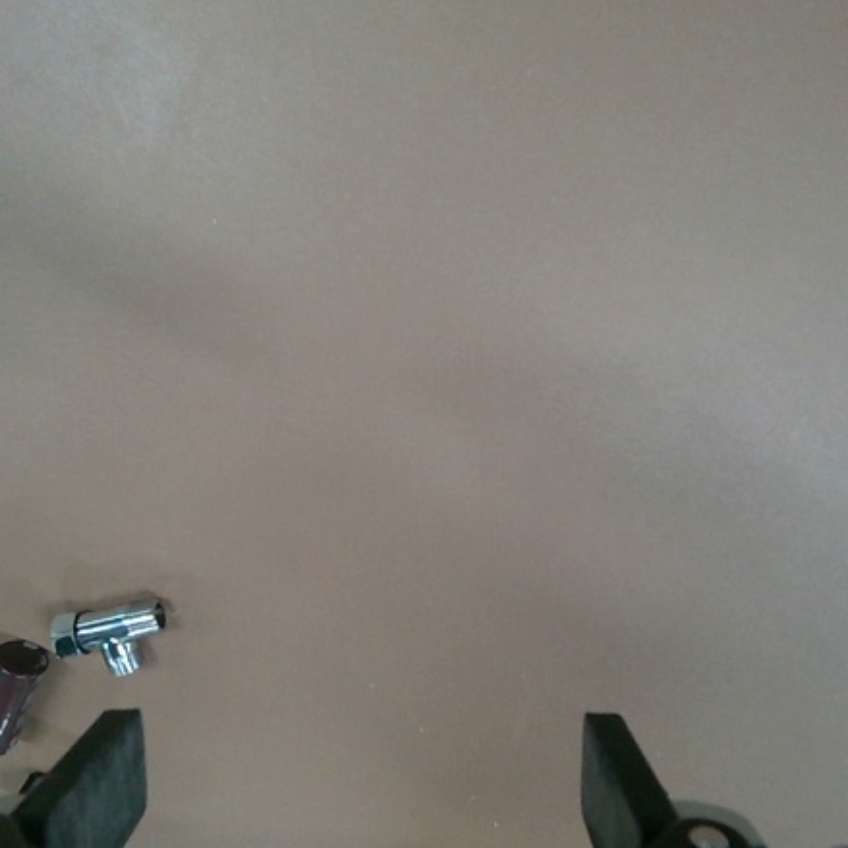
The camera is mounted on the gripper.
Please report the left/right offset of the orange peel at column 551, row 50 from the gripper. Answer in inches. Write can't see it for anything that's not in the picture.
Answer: can't see it
Where in the image do you see the brown cylinder, and how far from the camera (in inches)? Write can't see it for anything that's not in the picture.
Answer: column 4, row 698, 16.2 inches
